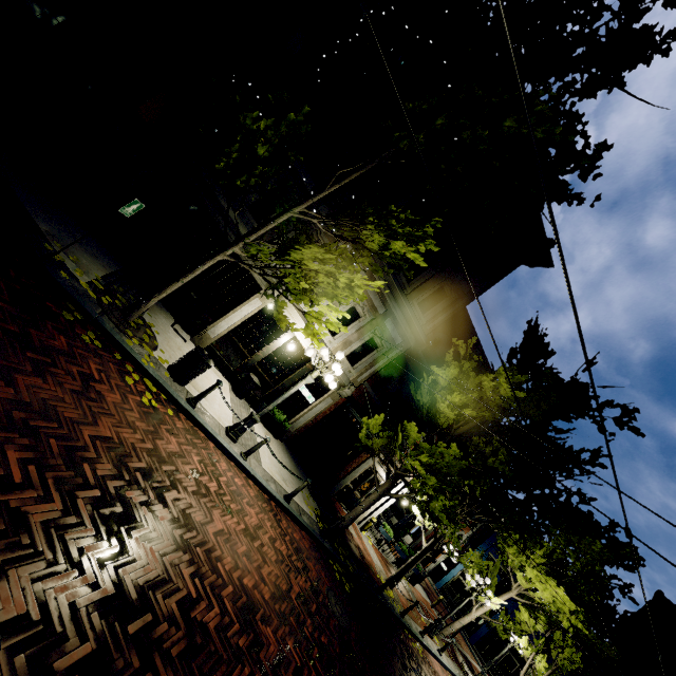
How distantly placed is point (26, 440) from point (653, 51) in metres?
9.20

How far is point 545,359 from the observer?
11.4m

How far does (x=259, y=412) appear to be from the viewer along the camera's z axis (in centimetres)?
890

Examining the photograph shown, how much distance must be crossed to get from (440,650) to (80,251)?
1989 centimetres

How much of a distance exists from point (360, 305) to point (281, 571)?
8.98 m

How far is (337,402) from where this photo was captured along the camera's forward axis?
14.6 meters

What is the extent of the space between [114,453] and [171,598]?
2.00 meters

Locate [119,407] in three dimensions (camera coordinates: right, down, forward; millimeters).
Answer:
(-3590, 1139, 5562)

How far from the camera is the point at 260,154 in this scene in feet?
19.9

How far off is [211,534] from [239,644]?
155cm

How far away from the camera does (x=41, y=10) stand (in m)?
8.34

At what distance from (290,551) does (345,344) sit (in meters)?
7.38

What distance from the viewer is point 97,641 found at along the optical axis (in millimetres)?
2979

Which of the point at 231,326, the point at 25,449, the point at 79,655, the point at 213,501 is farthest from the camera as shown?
the point at 231,326

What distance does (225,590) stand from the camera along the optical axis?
16.2 ft

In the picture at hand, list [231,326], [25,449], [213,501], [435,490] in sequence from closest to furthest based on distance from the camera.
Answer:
[25,449]
[213,501]
[435,490]
[231,326]

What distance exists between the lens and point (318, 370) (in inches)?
356

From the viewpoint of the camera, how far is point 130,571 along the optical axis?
373 cm

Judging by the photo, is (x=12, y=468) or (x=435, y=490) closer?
(x=12, y=468)

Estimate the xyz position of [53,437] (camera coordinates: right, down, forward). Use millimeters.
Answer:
(-3344, 1173, 3971)

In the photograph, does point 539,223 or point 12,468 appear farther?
point 539,223

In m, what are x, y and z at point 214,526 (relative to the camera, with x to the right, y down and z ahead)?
(-2.11, 3.23, 5.79)

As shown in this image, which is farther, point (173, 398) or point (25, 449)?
point (173, 398)
